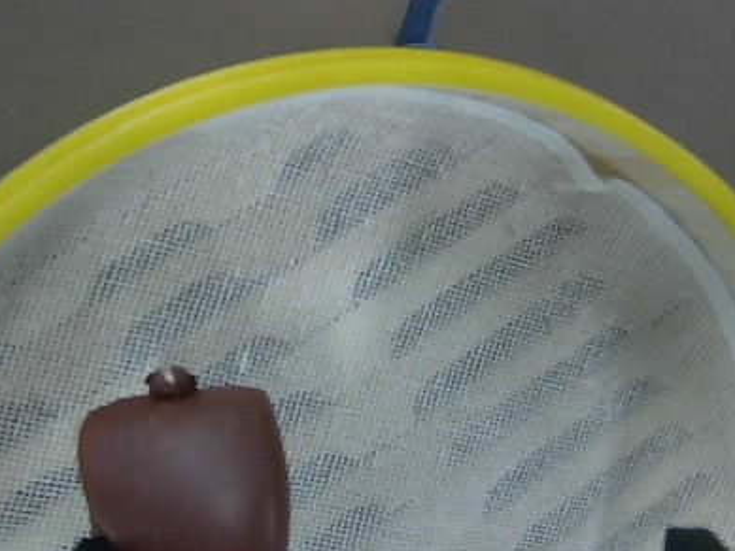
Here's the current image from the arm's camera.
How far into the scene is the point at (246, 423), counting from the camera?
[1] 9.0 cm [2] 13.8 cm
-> 2
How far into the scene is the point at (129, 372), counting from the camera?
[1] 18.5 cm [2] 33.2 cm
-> 1
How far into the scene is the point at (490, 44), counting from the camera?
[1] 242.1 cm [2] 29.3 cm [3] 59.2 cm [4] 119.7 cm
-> 2
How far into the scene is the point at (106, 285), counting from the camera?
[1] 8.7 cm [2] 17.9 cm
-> 2
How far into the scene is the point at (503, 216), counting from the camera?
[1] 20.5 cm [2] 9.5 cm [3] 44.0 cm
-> 1
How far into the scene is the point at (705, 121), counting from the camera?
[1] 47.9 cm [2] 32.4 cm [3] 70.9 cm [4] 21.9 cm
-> 2
